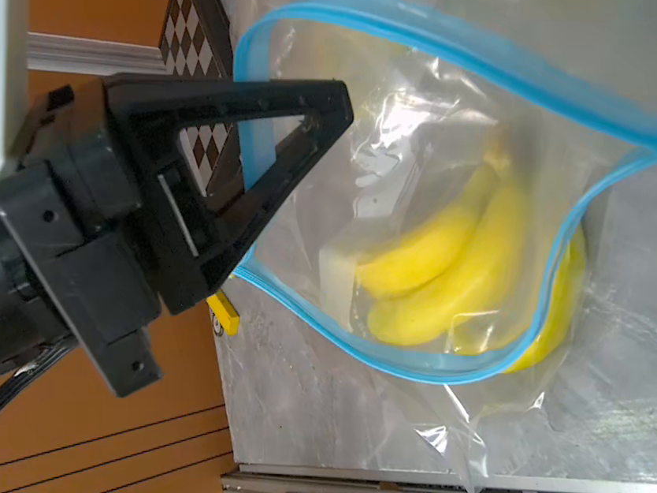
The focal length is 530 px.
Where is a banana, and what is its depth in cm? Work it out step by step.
Position in the image: (422, 252)
Opposite edges: (369, 291), (489, 196)
Span in pixels = √((489 - 369)² + (291 - 196)²) = 153 px
Physical span ≈ 10.2 cm
Distance = focal length · physical span / span in pixels = 530 · 10.2 / 153 = 35.3 cm
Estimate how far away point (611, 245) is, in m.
0.329
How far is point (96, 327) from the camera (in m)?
0.135
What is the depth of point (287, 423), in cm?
69.2
